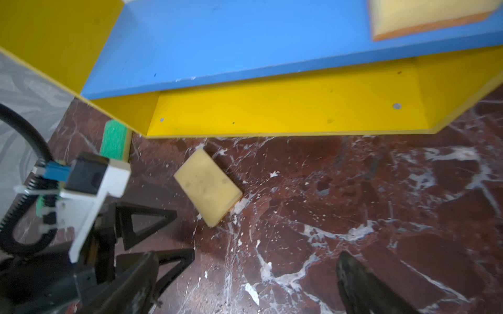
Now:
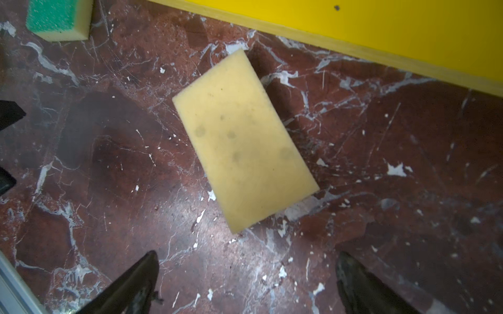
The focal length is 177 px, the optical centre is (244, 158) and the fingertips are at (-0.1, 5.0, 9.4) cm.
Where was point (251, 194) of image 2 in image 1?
[214, 204]
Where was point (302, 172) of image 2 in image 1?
[232, 186]
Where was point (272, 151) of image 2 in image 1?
[219, 182]
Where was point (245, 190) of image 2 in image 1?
[210, 203]
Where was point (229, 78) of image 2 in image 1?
[197, 159]
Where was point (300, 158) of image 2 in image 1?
[230, 181]
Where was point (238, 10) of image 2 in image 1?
[197, 132]
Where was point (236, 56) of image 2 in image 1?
[198, 150]
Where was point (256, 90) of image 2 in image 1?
[209, 160]
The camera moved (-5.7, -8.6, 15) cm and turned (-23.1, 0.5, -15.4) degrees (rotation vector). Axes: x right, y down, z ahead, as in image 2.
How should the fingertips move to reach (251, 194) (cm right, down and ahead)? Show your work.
Same point in image 1: (214, 204)
Lens distortion: small
Without the rotation = (214, 204) rotated by (23.1, -0.5, 15.4) degrees = (211, 123)
Shift in y = 123 - 194 = -71 px
Pixels from centre = 123 - 158 = -35 px
Depth = (focal length * move down - pixels from centre * move ahead) / shift = (177 * (-8.6) - (-35) * 15) / (-71) = (-1522.2 - (-525)) / (-71) = -997.2 / (-71) = 14.0 cm
Right of the camera: about 0.5 cm
Down from the camera: about 2.7 cm
Offset = (right, down, depth) - fingertips = (0.5, 2.7, 14.0) - (-0.1, 5.0, 9.4) = (0.6, -2.3, 4.6) cm
Between the fingers? no
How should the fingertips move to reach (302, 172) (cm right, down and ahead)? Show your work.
Same point in image 1: (232, 186)
Lens distortion: small
Without the rotation = (232, 186) rotated by (23.1, -0.5, 15.4) degrees = (233, 110)
Shift in x = 233 - 302 = -69 px
Pixels from centre = 233 - 244 = -11 px
Depth = (focal length * move right - pixels from centre * move ahead) / shift = (177 * (-5.7) - (-11) * 15) / (-69) = (-1008.9 - (-165)) / (-69) = -843.9 / (-69) = 12.2 cm
Right of the camera = (x - centre x) * depth / focal length = (302 - 244) * 12.2 / 177 = 4.0 cm
Down from the camera = (y - centre y) * depth / focal length = (172 - 158) * 12.2 / 177 = 1.0 cm
Offset = (right, down, depth) - fingertips = (4.0, 1.0, 12.2) - (-0.1, 5.0, 9.4) = (4.1, -4.0, 2.8) cm
Between the fingers? no
